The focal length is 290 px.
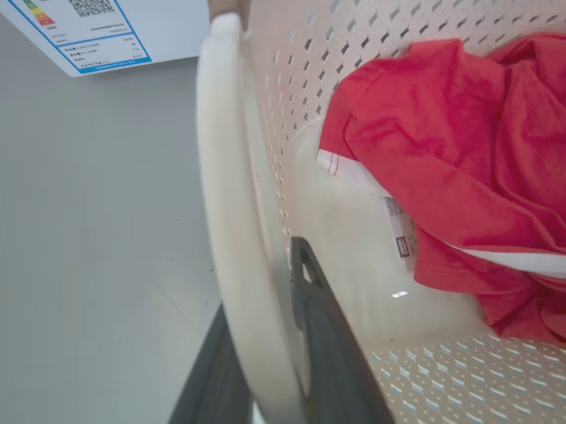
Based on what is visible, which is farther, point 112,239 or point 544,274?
point 112,239

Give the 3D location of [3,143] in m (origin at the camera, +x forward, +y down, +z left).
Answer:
(0.228, -0.055, 0.225)

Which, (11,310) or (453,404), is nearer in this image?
(453,404)

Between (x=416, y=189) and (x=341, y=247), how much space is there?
6.5cm

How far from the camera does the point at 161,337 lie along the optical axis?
0.710 feet

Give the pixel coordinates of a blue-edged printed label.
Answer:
[91,35]

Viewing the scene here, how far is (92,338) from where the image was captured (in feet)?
0.70

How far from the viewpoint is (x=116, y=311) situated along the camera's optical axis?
21.7cm

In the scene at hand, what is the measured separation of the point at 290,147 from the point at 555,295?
0.19 meters

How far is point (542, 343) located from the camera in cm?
16.9

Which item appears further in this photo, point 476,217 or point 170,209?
point 170,209

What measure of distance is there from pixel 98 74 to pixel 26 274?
17.0 cm

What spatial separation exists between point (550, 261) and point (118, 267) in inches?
11.19

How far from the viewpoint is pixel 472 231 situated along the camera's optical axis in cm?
17.3

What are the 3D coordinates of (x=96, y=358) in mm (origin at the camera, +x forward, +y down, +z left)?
(213, 113, 143)

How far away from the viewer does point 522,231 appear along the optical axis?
0.17 metres

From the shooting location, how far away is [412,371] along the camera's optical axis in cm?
17.8

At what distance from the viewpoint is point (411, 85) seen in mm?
200
